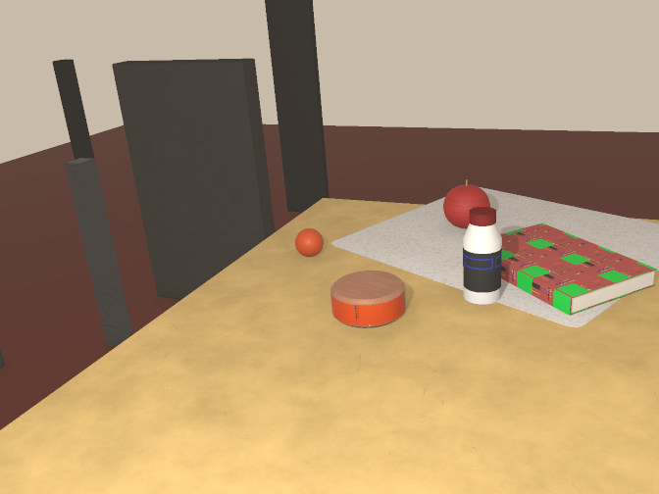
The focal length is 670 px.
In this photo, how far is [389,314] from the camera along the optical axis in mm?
725

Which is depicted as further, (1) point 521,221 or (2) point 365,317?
(1) point 521,221

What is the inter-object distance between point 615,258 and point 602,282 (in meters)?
0.075

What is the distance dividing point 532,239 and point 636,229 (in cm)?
18.0

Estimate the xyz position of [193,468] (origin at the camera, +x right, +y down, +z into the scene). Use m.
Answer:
(-0.109, 0.178, 0.540)

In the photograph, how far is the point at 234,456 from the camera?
549mm

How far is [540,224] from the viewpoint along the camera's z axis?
91.6cm

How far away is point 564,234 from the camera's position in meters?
0.876

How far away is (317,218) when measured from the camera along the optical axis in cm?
108.4

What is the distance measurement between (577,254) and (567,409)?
0.298 meters

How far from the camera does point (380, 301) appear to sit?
71.5 cm

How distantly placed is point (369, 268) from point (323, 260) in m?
0.073

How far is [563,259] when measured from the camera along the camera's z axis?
31.61 inches

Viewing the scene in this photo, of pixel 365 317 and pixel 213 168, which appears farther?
pixel 213 168

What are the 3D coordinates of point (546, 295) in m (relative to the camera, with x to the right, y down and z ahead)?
(0.246, 0.055, 0.744)

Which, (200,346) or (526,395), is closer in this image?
(526,395)

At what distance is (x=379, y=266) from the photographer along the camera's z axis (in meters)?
0.884
